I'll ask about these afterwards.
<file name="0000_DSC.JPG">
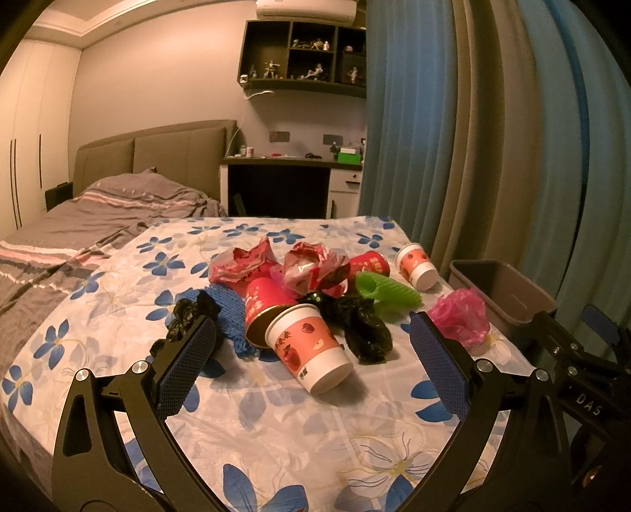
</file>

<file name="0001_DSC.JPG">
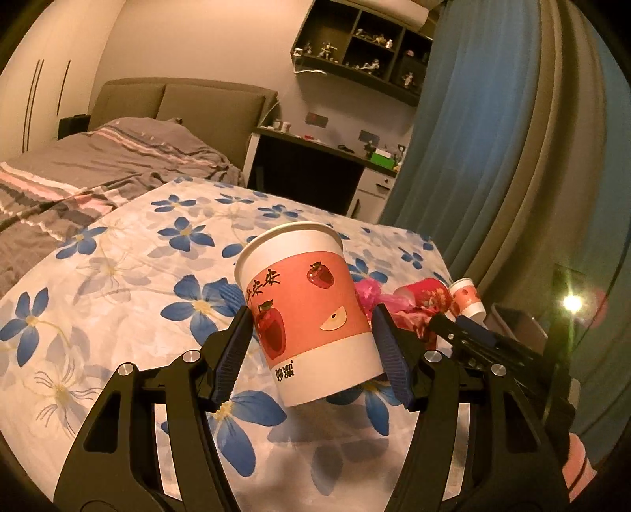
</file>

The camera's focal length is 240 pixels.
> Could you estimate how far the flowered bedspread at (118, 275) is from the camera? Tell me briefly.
That's 22.7 cm.
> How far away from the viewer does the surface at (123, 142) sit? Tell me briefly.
That's 108.4 cm.
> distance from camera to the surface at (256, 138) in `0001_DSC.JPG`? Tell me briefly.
The surface at (256, 138) in `0001_DSC.JPG` sits about 128.7 cm away.
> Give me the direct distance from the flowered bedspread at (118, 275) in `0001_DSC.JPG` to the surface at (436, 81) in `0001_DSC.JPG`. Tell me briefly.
Approximately 165.0 cm.
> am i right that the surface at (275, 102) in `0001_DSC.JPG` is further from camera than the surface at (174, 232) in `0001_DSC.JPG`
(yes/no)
Yes
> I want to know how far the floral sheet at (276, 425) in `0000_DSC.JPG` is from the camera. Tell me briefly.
Maybe 18.1 cm.
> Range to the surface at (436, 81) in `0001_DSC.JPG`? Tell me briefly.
Its depth is about 102.8 cm.
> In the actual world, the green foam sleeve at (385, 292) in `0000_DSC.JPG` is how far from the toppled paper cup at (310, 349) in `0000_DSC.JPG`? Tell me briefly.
Around 15.9 cm.
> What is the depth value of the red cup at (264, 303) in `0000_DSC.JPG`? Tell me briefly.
26.5 cm, roughly.
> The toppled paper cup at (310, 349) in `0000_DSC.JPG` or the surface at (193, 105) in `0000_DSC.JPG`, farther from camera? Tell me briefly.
I'd go with the surface at (193, 105) in `0000_DSC.JPG`.
